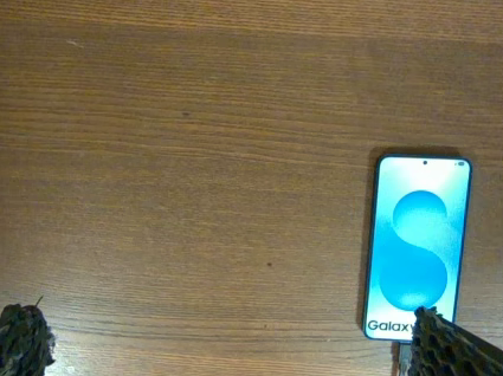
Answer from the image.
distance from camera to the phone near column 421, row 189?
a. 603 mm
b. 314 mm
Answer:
b. 314 mm
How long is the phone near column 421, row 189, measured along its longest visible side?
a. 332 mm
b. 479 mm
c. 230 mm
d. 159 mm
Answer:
d. 159 mm
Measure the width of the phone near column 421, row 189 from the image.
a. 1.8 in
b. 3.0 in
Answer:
b. 3.0 in
